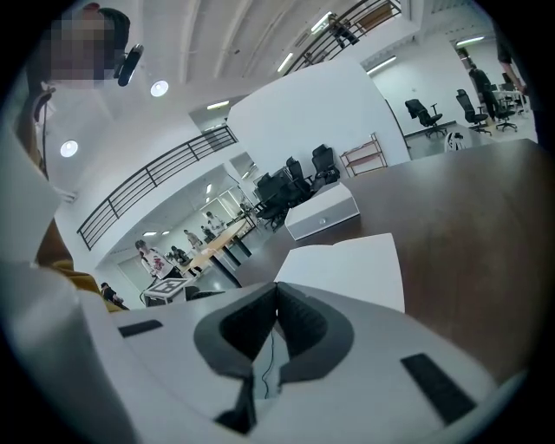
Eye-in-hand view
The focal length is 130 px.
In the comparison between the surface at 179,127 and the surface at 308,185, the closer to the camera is the surface at 308,185.
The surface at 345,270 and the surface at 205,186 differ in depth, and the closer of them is the surface at 345,270.
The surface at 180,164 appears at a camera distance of 3.33 m.
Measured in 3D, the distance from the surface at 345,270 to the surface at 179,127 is 5.52 m.
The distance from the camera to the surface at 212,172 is 3.88 m.
